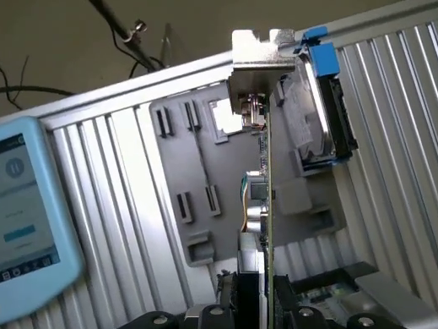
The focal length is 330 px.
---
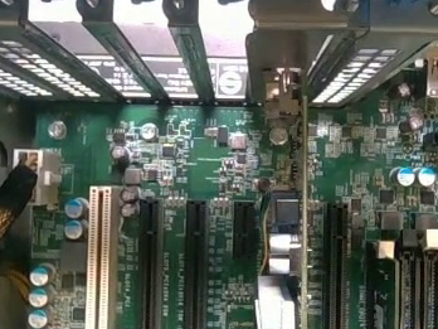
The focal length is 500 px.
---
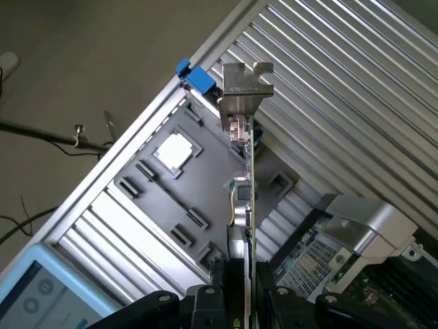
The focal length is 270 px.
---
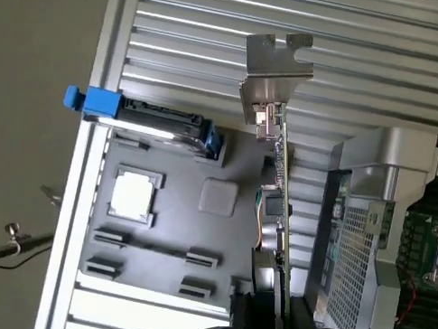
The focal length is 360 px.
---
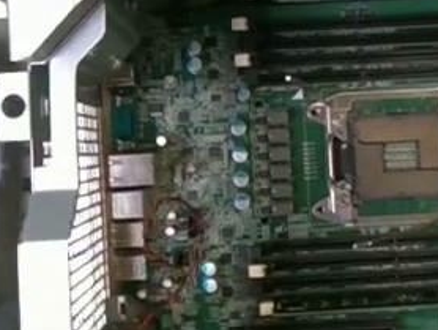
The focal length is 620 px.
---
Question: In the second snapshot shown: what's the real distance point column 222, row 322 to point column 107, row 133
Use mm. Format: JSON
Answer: {"value_mm": 99}

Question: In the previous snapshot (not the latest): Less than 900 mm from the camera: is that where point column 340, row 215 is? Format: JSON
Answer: {"value": true}

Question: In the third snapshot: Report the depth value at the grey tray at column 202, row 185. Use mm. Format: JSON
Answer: {"value_mm": 425}

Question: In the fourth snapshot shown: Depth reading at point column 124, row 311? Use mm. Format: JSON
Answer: {"value_mm": 429}

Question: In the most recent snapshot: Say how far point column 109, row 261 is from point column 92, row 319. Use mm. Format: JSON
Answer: {"value_mm": 40}

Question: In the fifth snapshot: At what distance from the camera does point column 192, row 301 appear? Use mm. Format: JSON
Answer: {"value_mm": 360}

